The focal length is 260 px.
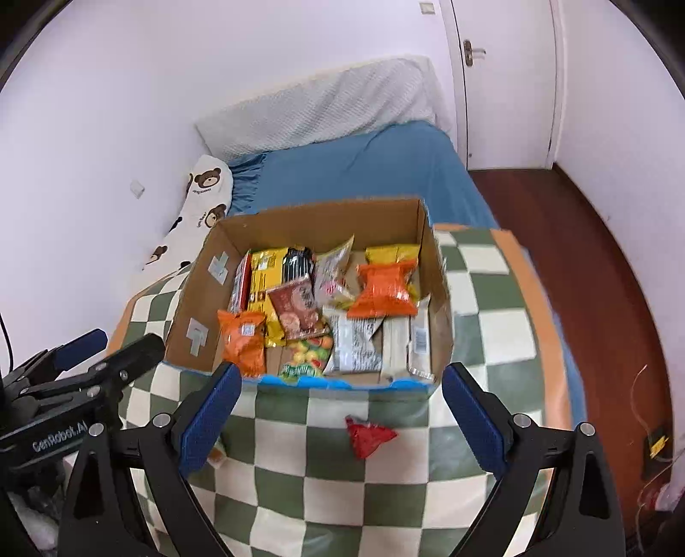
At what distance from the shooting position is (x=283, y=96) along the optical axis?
133.1 centimetres

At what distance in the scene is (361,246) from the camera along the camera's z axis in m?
0.457

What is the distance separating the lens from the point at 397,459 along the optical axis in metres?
0.291

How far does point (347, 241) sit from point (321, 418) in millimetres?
287

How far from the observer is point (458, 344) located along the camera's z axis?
1.126 ft

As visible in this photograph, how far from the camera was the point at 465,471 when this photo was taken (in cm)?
25.8

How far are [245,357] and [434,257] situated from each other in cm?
29.9

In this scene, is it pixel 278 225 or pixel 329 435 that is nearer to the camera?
pixel 329 435

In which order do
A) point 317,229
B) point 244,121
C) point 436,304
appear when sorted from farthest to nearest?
point 244,121
point 317,229
point 436,304

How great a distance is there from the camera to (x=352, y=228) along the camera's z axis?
1.396ft

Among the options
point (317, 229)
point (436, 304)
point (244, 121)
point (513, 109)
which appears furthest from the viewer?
point (244, 121)

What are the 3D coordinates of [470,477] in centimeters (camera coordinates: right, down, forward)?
(16.9, 24.1, 25.1)

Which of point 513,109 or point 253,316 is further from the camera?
point 513,109

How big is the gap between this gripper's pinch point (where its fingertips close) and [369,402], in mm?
237

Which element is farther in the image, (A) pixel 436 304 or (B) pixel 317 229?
(B) pixel 317 229

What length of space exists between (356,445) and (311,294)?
22.4 cm

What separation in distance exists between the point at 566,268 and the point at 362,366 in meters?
1.481

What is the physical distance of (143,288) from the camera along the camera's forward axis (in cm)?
108.8

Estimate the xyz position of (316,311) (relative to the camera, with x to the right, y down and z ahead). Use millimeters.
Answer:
(-35, 28, 385)

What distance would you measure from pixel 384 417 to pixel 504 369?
0.592ft

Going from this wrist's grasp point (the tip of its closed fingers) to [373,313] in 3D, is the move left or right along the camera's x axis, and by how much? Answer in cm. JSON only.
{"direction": "right", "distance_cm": 4.2}

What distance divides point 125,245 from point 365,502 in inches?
56.93

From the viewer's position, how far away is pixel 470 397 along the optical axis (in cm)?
8.4

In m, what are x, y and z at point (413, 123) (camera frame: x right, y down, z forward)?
(0.467, -1.078, 1.397)

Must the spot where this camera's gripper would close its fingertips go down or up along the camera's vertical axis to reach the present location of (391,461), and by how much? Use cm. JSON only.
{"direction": "down", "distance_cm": 18.6}

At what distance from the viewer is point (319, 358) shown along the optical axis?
0.364m

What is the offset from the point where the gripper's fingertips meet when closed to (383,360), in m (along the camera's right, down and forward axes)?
(0.055, 0.052, 0.201)
